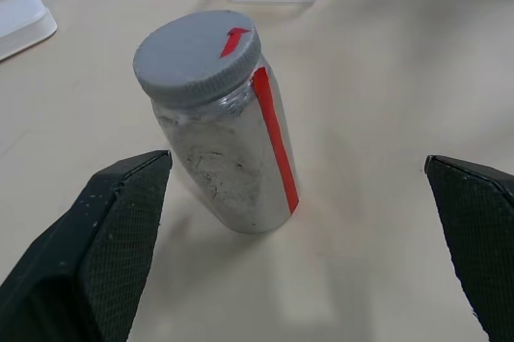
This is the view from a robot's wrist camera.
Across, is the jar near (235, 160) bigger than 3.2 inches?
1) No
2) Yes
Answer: 1) No
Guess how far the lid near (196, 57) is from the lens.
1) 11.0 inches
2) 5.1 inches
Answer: 2) 5.1 inches
